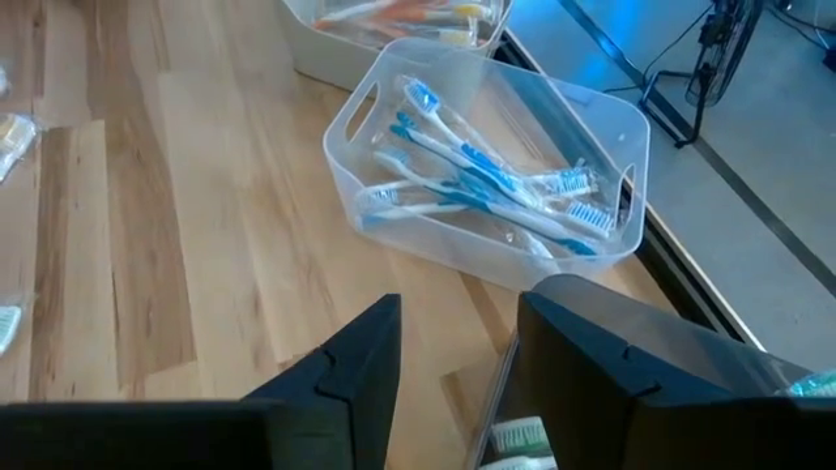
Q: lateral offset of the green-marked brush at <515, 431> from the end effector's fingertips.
right by 0.038 m
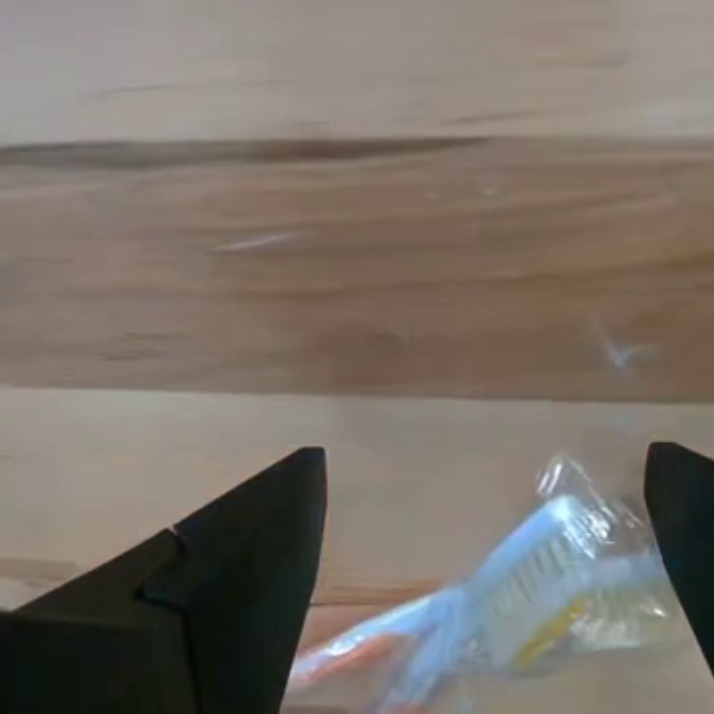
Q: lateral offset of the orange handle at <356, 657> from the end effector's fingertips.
left by 0.030 m
